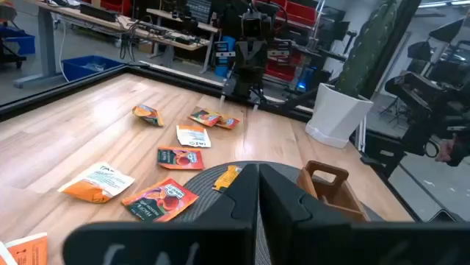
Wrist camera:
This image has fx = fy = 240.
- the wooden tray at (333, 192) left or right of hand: right
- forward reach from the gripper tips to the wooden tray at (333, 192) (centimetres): 24
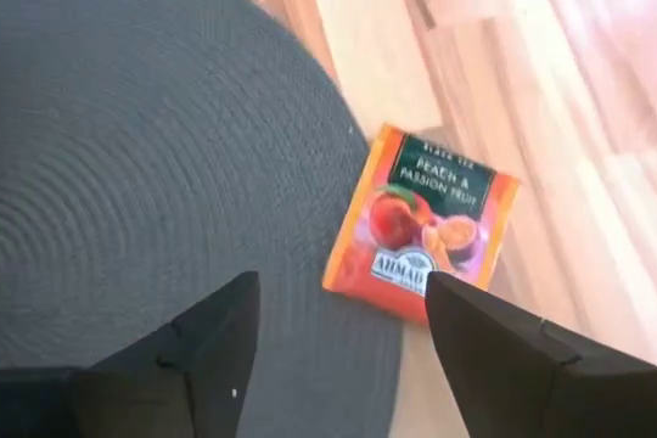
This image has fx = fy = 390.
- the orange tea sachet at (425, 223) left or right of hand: right
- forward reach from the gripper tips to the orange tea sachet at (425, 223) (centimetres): 6
